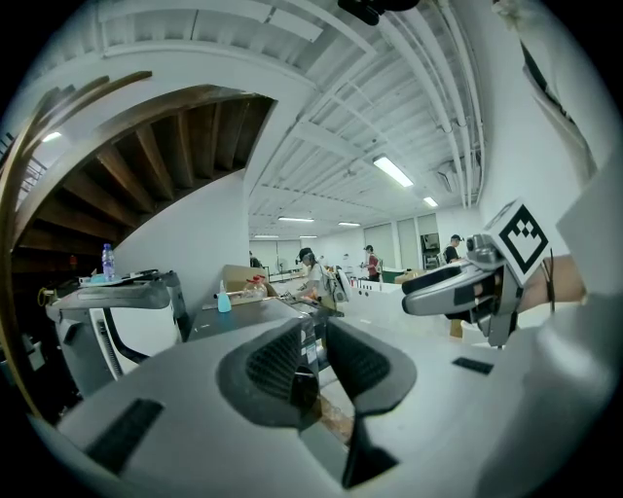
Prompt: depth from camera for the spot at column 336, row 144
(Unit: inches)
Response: Roughly 61.1 in

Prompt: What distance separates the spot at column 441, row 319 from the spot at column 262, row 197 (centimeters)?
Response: Roughly 471.8 cm

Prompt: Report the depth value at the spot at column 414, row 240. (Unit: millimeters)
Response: Roughly 4994 mm

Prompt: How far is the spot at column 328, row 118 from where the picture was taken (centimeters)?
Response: Roughly 131.0 cm

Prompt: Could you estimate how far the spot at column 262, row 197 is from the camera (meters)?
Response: Roughly 3.387 m

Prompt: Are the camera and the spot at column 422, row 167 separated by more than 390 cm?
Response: No

